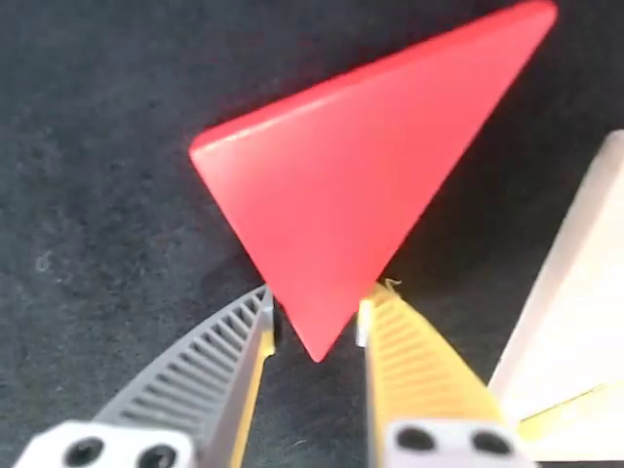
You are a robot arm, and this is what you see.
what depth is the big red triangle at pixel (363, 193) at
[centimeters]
I'd say 9.1 centimeters.
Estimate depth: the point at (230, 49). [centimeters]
About 8.0 centimeters from the camera.
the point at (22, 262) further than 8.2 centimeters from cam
yes
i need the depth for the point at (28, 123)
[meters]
Somewhere near 0.088 meters.
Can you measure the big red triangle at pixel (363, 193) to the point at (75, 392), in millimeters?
I get 112 millimeters.
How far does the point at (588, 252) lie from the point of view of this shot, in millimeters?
105 millimeters from the camera.
